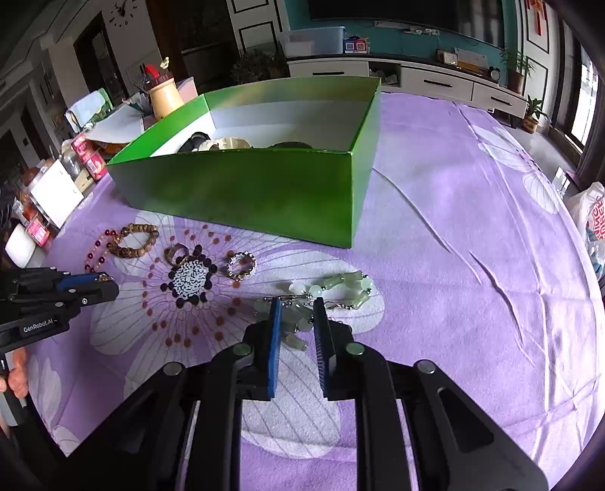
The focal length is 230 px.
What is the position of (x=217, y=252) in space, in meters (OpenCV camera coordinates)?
(-0.064, 0.005, 0.176)

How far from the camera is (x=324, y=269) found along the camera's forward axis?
153mm

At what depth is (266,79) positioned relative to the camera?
61.83 inches

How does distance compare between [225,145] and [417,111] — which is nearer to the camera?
[225,145]

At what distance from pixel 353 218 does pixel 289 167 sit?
0.05 meters

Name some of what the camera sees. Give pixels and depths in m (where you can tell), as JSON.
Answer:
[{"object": "pale green jade bracelet", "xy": [333, 288]}, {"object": "green box", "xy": [245, 189], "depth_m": 0.145}]

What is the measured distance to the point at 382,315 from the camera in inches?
4.98

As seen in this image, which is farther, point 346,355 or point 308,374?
point 308,374

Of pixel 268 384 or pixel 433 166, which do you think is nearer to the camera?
pixel 268 384

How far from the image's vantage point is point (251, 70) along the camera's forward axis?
4.947 ft

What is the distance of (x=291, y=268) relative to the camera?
0.16m

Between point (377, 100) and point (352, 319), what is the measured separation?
7.67 inches

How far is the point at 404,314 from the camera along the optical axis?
124 mm

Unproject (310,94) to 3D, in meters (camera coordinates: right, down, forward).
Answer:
(0.015, -0.198, 0.257)

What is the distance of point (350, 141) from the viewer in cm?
24.8

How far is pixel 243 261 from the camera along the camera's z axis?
0.545 ft

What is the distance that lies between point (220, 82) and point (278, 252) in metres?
3.61

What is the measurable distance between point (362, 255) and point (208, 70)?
3.58m
